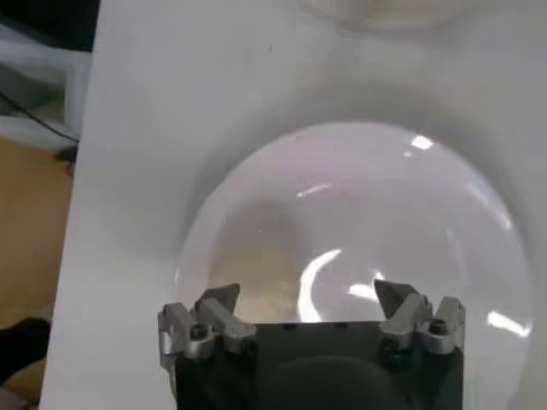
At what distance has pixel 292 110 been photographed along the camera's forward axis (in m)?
0.348

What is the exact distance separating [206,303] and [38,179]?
1.155 meters

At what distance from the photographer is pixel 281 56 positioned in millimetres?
350

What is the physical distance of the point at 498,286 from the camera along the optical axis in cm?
31.8

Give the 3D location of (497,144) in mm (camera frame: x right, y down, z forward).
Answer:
(218, -59, 342)

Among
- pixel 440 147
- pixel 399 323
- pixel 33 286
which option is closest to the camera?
pixel 399 323

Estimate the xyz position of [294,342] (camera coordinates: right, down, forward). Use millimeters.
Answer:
(9, 58, 153)

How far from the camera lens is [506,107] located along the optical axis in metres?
0.343

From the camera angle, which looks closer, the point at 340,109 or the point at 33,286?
the point at 340,109

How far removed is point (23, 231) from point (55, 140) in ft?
1.214

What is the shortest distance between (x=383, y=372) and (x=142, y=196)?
0.282 metres

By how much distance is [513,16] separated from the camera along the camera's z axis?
0.346 meters

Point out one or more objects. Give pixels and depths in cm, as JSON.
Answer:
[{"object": "plate", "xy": [475, 189], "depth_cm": 31.7}]

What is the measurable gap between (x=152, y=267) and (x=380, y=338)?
25.0cm

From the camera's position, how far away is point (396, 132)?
31.8cm

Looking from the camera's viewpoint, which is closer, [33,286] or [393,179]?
[393,179]

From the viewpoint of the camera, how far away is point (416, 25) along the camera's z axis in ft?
1.129

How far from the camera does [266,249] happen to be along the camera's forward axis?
33.1 cm
